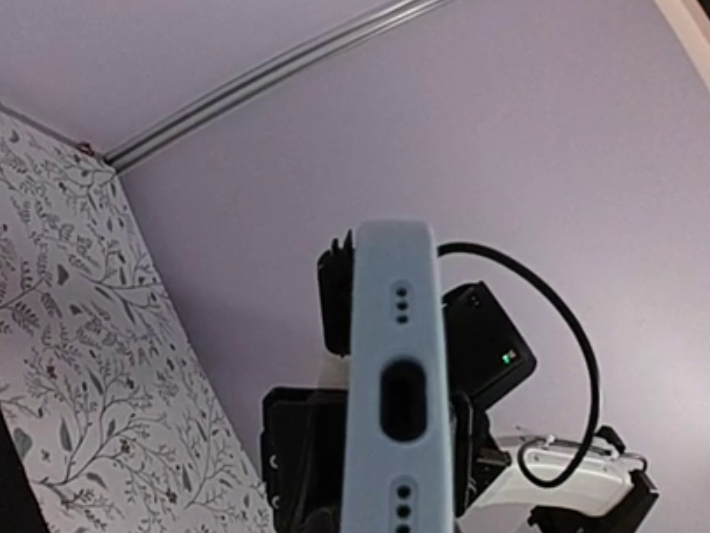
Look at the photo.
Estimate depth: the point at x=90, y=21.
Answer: around 22.1 inches
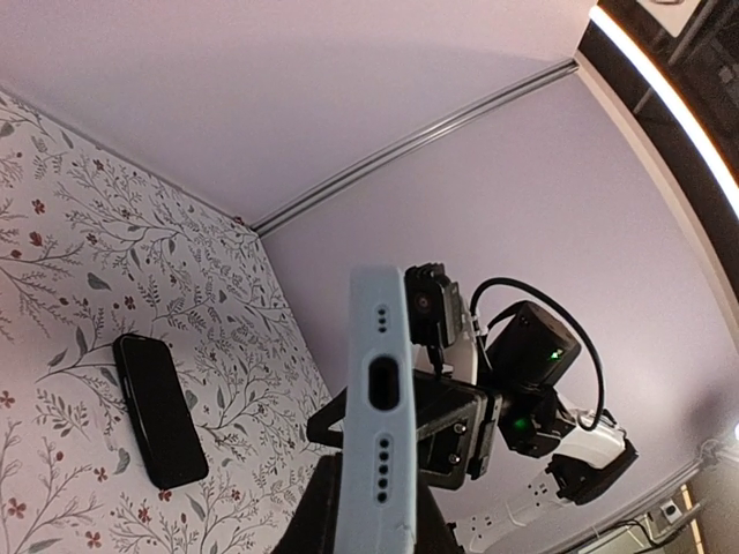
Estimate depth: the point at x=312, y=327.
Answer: around 34.6 inches
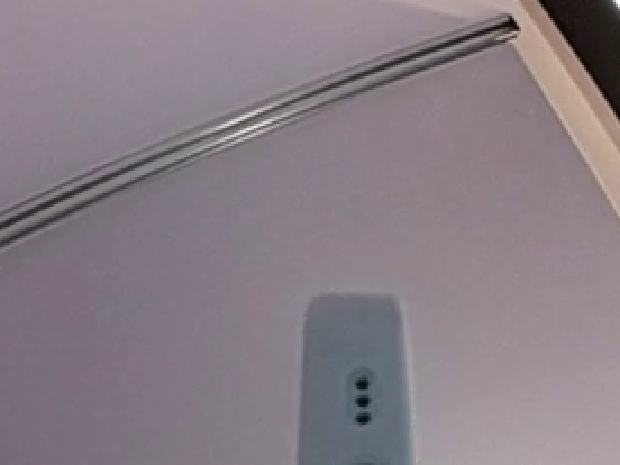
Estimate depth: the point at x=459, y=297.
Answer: around 36.2 inches
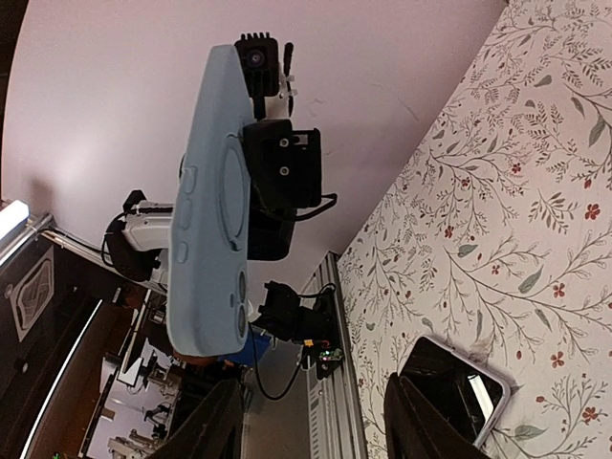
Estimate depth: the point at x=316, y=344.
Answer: around 22.9 inches
